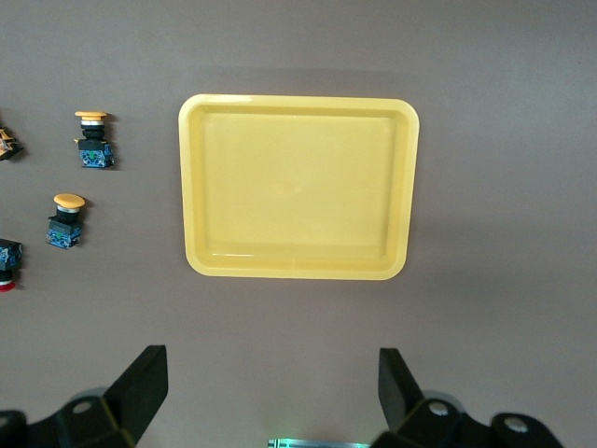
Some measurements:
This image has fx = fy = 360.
Between pixel [123, 399] and pixel [468, 219], the lens is nearest to pixel [123, 399].
Comparing pixel [432, 53] and pixel [278, 307], the smaller distance from the camera belongs to pixel [432, 53].
The estimated depth of pixel [31, 296] from the camera is 23.5 inches.
The vector from pixel [278, 307] to pixel [432, 53] has a length of 17.5 inches.
The distance between the lens and pixel [277, 378] is 24.8 inches.
Judging by eye, pixel [84, 105] is 20.4 inches from the camera.
